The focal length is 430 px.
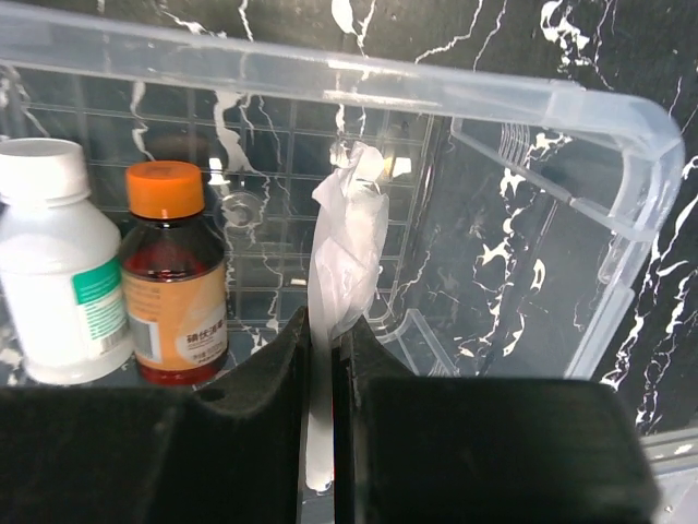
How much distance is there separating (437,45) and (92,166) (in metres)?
0.16

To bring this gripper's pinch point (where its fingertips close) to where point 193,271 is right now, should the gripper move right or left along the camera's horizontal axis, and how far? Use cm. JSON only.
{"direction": "left", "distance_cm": 5.7}

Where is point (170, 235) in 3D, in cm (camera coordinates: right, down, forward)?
(-7.3, -1.2, 17.4)

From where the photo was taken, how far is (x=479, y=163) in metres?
0.20

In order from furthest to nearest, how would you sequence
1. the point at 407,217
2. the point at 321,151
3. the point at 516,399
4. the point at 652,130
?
the point at 407,217 → the point at 321,151 → the point at 652,130 → the point at 516,399

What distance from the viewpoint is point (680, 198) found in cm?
26.9

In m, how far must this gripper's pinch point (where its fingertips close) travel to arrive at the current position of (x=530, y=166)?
0.09

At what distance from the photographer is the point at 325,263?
6.12 inches

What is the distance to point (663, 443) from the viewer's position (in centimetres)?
41.8

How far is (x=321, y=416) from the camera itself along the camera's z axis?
11.6 cm

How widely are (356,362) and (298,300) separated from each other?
15.8 centimetres

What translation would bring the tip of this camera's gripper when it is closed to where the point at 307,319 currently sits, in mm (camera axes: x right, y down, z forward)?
(-4, -1, -23)

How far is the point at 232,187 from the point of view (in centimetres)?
20.6

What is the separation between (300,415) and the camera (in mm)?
88

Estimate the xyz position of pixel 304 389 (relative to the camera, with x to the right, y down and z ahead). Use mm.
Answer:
(-11, 29, 100)

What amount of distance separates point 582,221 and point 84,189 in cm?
18.0

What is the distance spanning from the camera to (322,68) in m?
0.07

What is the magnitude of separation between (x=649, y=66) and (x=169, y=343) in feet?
0.90

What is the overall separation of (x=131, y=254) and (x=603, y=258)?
0.17 metres

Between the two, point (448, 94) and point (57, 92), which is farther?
point (57, 92)

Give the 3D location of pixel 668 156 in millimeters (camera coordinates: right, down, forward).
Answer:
(77, -26, 102)

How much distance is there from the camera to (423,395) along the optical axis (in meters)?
0.03

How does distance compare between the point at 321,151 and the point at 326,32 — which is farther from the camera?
the point at 321,151

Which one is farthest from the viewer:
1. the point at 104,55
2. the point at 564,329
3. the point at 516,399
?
the point at 564,329

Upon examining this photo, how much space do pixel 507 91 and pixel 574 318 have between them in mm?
84

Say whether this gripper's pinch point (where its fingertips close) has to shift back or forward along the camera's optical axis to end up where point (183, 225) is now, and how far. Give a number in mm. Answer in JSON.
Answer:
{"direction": "forward", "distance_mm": 26}

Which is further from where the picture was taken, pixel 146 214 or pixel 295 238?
pixel 295 238
